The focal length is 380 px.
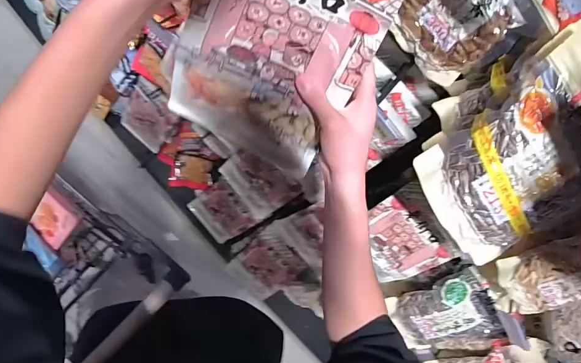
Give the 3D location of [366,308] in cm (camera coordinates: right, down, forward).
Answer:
(9.3, 14.7, 42.3)

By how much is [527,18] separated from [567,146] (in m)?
0.163

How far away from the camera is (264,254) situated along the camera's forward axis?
3.581 feet

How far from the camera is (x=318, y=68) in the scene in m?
0.344

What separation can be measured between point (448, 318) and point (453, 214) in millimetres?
324

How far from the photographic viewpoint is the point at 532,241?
0.477m

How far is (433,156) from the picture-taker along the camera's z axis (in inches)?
16.33

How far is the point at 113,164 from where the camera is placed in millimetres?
1314

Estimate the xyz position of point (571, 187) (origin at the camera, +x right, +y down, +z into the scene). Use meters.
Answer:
(0.318, 0.005, 0.337)

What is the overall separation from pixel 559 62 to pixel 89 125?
140.2 centimetres

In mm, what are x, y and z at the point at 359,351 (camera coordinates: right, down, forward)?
(87, 195, 406)

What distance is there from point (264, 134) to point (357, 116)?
4.03 inches

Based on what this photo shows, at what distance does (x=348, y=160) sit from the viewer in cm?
37.1

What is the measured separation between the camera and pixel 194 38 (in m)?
0.347

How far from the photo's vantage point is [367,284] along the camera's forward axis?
1.383 feet

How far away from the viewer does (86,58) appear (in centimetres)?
18.9
